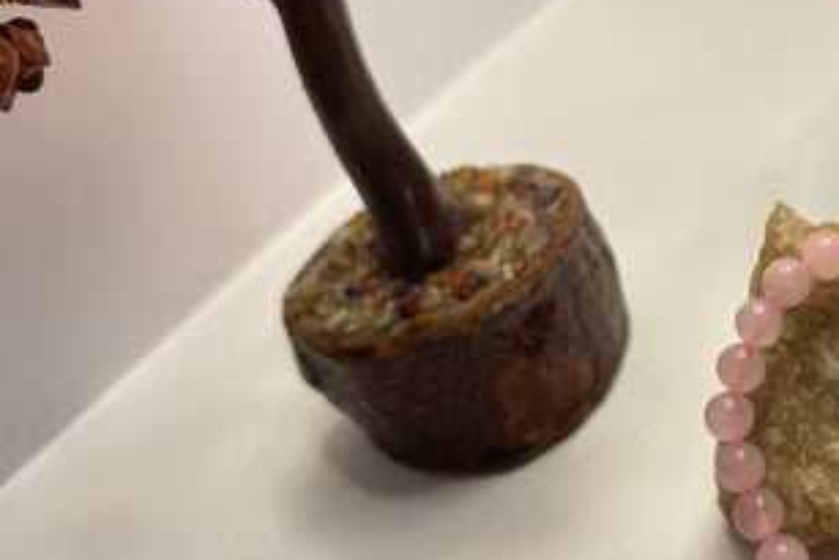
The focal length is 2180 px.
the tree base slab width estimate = 2in
